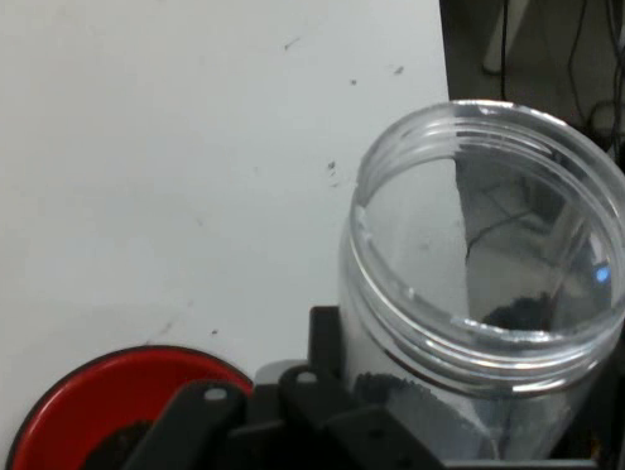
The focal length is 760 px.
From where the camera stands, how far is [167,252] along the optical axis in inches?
22.44

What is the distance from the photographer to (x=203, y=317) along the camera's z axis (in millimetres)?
544

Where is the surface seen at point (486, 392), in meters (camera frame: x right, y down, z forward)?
(0.035, 0.031, 0.151)

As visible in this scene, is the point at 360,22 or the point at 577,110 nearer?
the point at 360,22

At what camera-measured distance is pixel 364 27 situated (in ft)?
2.349

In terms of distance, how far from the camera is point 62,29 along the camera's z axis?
0.680m

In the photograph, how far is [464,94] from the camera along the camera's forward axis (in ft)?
4.692

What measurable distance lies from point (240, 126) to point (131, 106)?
9.1cm

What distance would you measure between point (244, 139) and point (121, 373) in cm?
24.3

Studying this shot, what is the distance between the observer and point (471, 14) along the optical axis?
5.092ft

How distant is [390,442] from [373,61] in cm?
61.0

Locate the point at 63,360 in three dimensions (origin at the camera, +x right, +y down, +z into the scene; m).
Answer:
(-0.167, 0.085, 0.519)

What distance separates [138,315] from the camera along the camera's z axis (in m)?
0.541

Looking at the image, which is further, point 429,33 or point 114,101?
point 429,33

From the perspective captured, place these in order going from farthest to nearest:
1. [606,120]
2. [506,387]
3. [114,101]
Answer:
1. [606,120]
2. [114,101]
3. [506,387]

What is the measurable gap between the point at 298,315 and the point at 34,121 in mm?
269

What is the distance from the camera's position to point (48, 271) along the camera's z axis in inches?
21.82
